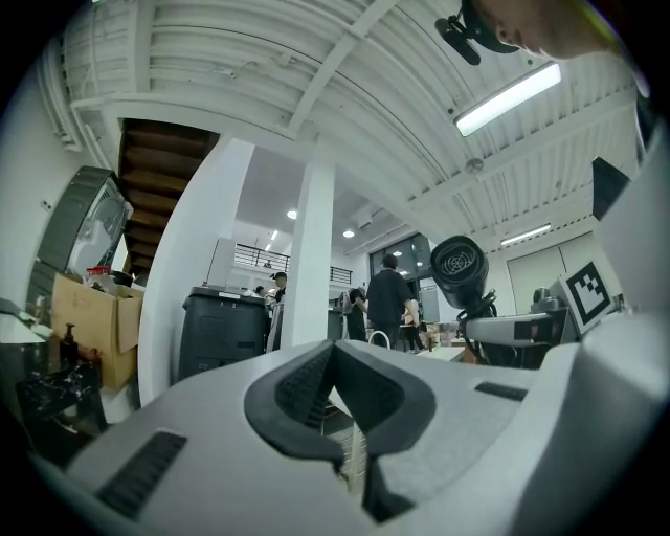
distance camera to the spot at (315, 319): 86.7 cm
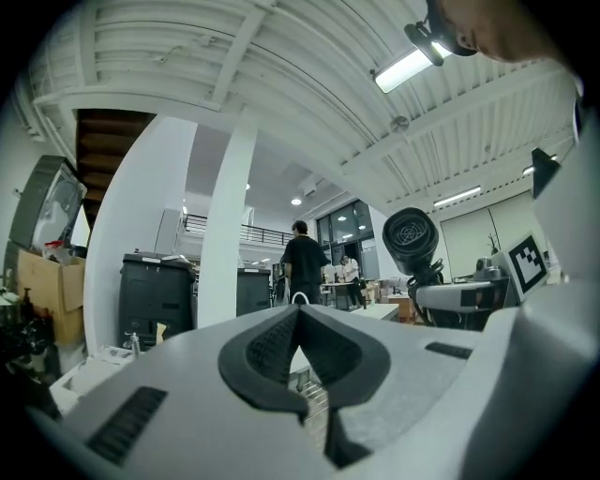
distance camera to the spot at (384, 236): 16.0 cm
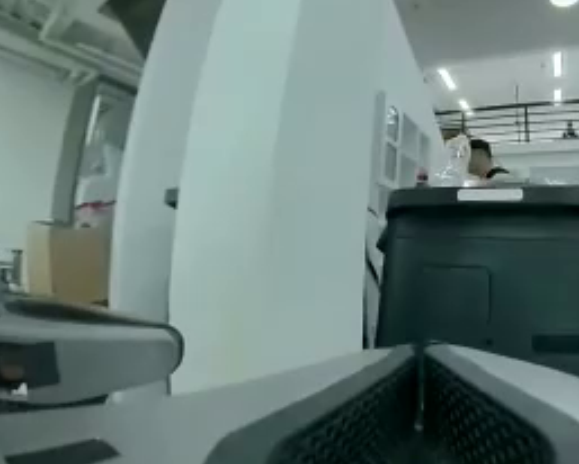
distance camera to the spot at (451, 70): 580.1 cm
